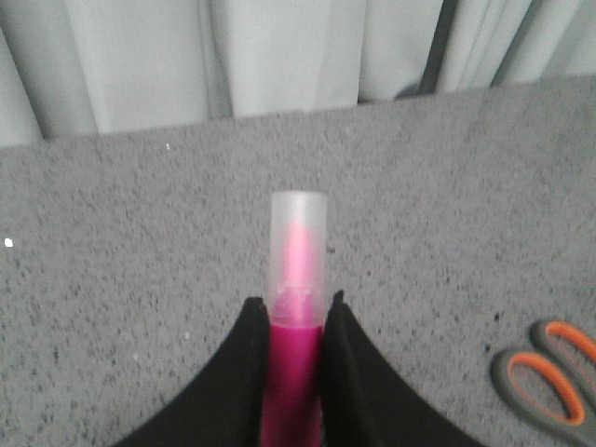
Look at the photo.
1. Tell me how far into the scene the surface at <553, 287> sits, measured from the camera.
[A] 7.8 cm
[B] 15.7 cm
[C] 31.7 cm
C
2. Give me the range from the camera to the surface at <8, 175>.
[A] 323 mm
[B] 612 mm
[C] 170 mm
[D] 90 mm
A
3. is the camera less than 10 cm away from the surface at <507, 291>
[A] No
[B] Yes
A
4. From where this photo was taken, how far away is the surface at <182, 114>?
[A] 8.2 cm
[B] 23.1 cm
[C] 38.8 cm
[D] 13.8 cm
C
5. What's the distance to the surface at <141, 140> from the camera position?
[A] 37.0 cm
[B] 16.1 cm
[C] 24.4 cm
A
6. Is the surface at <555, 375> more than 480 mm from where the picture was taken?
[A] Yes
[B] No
B
